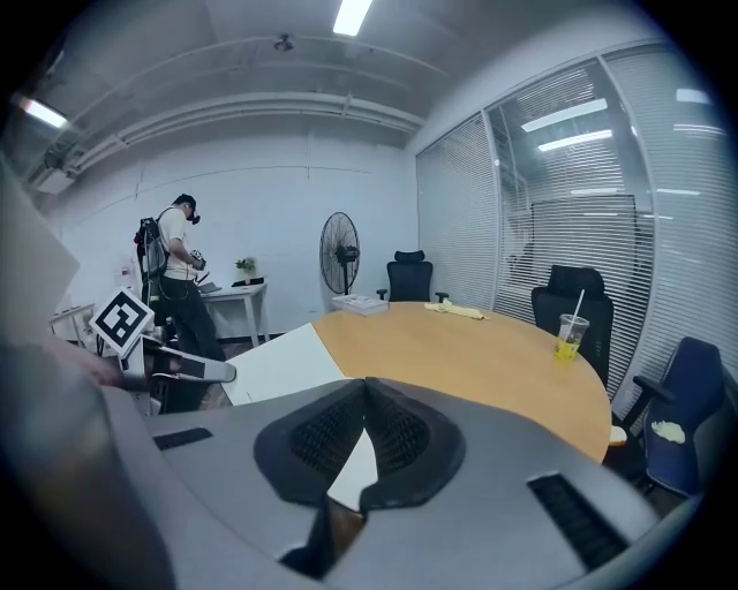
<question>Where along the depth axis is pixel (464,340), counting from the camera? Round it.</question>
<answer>0.5 m</answer>
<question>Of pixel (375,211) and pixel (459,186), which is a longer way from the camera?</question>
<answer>Pixel (375,211)</answer>
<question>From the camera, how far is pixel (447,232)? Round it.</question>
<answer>1.6 m</answer>
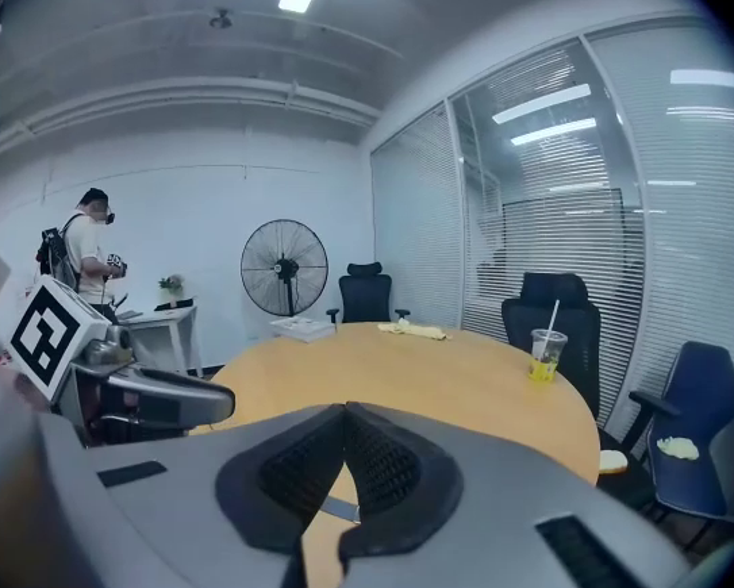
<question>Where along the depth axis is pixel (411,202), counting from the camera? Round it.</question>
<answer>1.7 m</answer>
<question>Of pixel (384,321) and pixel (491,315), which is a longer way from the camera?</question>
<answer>Pixel (384,321)</answer>
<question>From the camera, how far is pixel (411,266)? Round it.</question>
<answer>1.8 m</answer>
